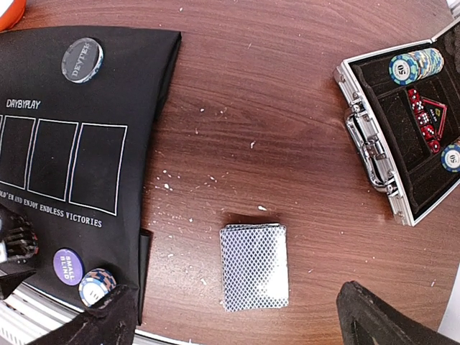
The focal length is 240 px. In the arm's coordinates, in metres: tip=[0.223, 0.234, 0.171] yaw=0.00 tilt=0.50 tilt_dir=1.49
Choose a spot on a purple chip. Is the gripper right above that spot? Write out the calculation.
Purple chip: pixel (67, 264)
Spot straight below the gripper: (230, 242)
Error right in the picture ≈ -0.198 m
Error up in the picture ≈ -0.040 m
Picture right, in the arm's axes = (cos(yaw), sin(yaw)) = (cos(0.00), sin(0.00)) = (1.000, 0.000)
Picture up, in the arm's axes = (-sin(yaw), cos(yaw)) = (0.000, 1.000)
Move = error right × picture right + error up × picture up = -0.198 × (1.000, 0.000) + (-0.040) × (0.000, 1.000) = (-0.198, -0.040) m
New position = tip + move = (0.223, 0.234) + (-0.198, -0.040) = (0.025, 0.194) m
Distance to move = √((-0.198)² + (-0.040)²) = 0.202 m
Lined up (within 0.02 m)? 0.202 ≥ 0.02, so no
